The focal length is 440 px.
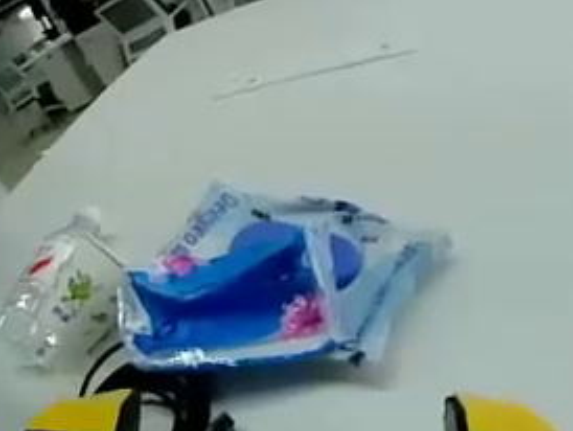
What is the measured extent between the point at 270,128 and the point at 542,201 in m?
0.314

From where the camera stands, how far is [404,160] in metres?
0.367

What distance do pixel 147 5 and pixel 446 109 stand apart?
2.929m

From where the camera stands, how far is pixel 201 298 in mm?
268

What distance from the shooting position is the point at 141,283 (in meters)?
0.277

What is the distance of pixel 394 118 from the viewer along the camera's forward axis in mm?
422

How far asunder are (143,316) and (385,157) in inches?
9.49

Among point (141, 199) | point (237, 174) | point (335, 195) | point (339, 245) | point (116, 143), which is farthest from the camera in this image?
point (116, 143)

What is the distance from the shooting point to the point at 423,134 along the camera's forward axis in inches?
15.08

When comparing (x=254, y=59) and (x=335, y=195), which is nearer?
(x=335, y=195)

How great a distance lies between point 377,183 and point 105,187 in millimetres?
383

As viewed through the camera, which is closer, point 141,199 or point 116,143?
point 141,199

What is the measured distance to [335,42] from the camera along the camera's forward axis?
63.8 centimetres

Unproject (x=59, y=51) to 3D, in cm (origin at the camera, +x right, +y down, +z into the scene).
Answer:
(-233.5, -167.4, 387.3)

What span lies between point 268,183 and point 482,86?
0.238m

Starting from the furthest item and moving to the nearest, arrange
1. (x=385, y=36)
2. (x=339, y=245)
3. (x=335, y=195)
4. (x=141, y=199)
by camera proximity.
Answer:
(x=385, y=36), (x=141, y=199), (x=335, y=195), (x=339, y=245)

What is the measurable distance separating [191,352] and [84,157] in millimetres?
557

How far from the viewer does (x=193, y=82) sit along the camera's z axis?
75.0 centimetres

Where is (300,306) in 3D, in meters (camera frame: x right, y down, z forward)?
(0.008, 0.055, 0.263)

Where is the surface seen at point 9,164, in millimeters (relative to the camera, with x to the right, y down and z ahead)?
(-2881, -516, 3912)

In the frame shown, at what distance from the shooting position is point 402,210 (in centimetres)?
32.4

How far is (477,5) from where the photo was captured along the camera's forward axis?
1.875 feet

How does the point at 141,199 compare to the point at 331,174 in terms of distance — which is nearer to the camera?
the point at 331,174
